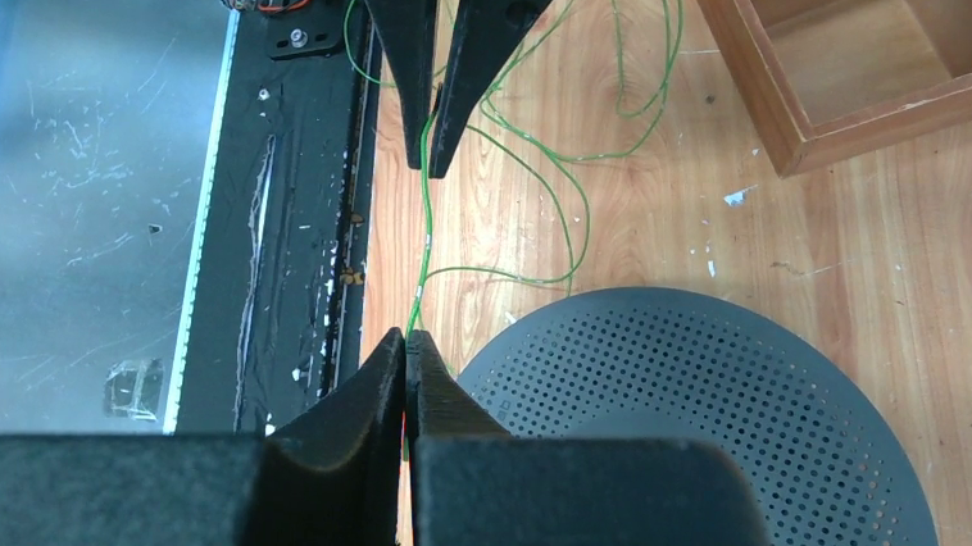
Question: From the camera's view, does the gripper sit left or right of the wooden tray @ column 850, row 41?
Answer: left

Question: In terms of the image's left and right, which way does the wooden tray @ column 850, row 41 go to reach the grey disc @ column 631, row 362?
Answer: left

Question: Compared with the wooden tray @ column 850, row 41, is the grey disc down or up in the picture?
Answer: down

